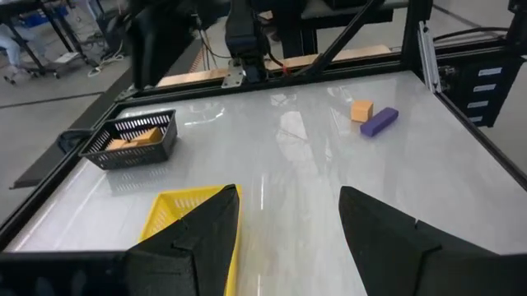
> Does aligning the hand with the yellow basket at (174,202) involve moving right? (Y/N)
N.
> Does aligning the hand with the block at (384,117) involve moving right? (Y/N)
Y.
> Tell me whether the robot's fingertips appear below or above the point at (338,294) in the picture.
Above.
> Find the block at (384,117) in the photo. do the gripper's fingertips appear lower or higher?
Lower.
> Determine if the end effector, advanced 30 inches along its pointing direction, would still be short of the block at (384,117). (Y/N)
N.
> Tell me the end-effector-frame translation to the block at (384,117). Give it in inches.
right: 8.3; down: 2.2; forward: 15.4
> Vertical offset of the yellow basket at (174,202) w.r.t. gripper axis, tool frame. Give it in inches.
down: 5.5
